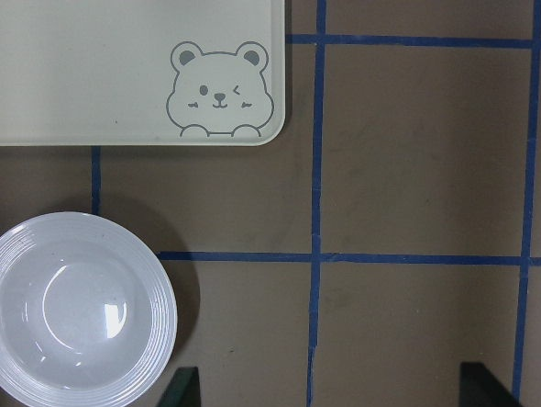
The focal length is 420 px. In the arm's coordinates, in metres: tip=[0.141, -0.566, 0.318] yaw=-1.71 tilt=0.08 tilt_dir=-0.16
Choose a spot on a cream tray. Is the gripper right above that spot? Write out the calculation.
Cream tray: at (110, 73)
Going straight down, the gripper lands at: (306, 267)
Gap right in the picture ~ -0.210 m
Gap up in the picture ~ 0.214 m
Picture right, in the arm's axes = (cos(yaw), sin(yaw)) = (cos(-1.71), sin(-1.71)) = (-0.139, -0.990)
Picture up, in the arm's axes = (-sin(yaw), cos(yaw)) = (0.990, -0.139)
Move = gap right * picture right + gap up * picture up = -0.210 * (-0.139, -0.990) + 0.214 * (0.990, -0.139) = (0.241, 0.178) m
New position = tip + move = (0.141, -0.566) + (0.241, 0.178) = (0.382, -0.388) m
Distance to move = sqrt(0.241**2 + 0.178**2) = 0.300 m
Lined up (within 0.02 m)? 0.300 >= 0.02, so no
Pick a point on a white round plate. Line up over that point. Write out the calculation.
White round plate: at (77, 311)
Going straight down, the gripper lands at: (306, 267)
Gap right in the picture ~ -0.257 m
Gap up in the picture ~ -0.046 m
Picture right, in the arm's axes = (cos(yaw), sin(yaw)) = (cos(-1.71), sin(-1.71)) = (-0.139, -0.990)
Picture up, in the arm's axes = (-sin(yaw), cos(yaw)) = (0.990, -0.139)
Move = gap right * picture right + gap up * picture up = -0.257 * (-0.139, -0.990) + (-0.046) * (0.990, -0.139) = (-0.010, 0.261) m
New position = tip + move = (0.141, -0.566) + (-0.010, 0.261) = (0.131, -0.305) m
Distance to move = sqrt((-0.010)**2 + 0.261**2) = 0.261 m
Lined up already (within 0.02 m)? 0.261 >= 0.02, so no
